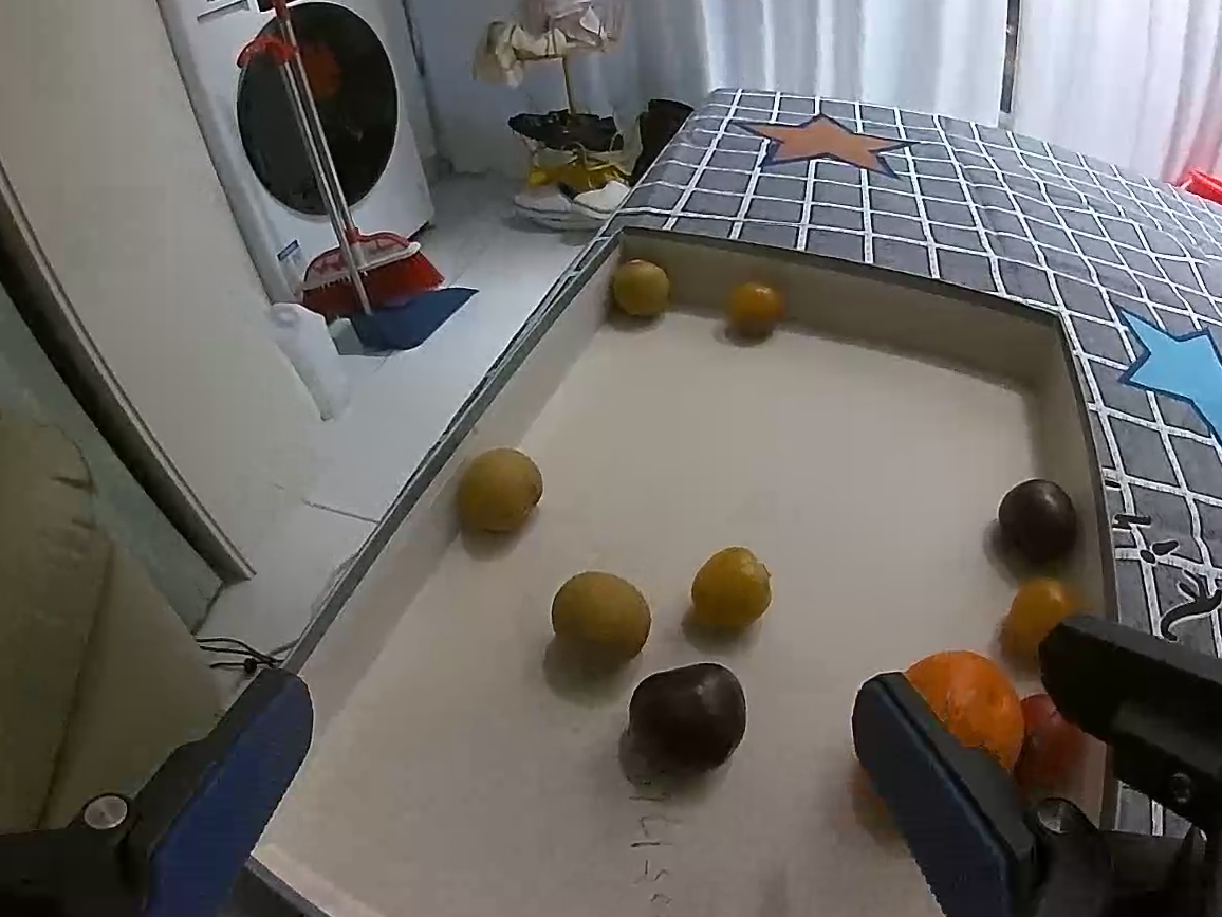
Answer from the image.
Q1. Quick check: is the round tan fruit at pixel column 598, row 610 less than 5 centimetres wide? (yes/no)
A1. Yes.

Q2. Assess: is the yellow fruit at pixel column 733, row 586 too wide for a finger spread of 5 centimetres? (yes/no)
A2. No.

